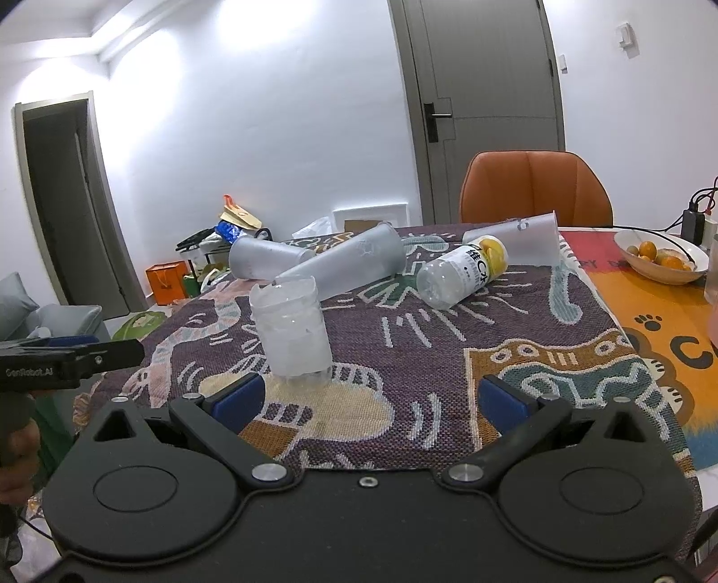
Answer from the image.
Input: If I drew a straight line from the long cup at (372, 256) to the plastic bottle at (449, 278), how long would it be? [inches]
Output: 5.2 inches
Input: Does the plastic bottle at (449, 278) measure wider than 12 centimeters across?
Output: no
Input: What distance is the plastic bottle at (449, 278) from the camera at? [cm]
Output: 38.9 centimeters
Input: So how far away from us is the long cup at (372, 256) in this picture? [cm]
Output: 47.7 centimeters
